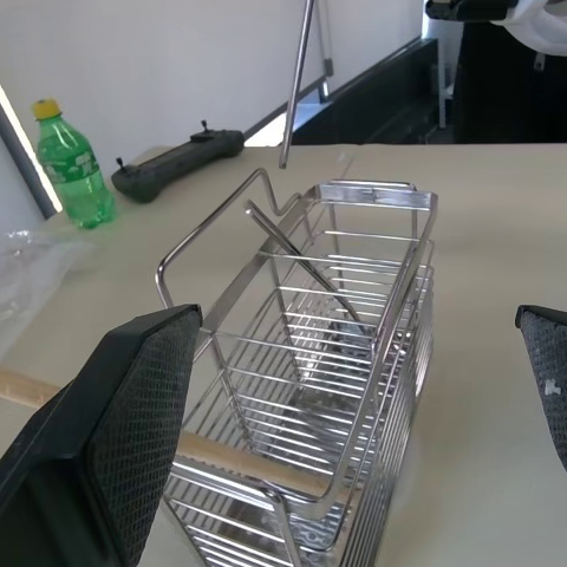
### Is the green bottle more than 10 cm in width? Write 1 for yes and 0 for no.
0

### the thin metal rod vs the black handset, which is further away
the black handset

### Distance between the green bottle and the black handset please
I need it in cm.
approximately 17.2 cm

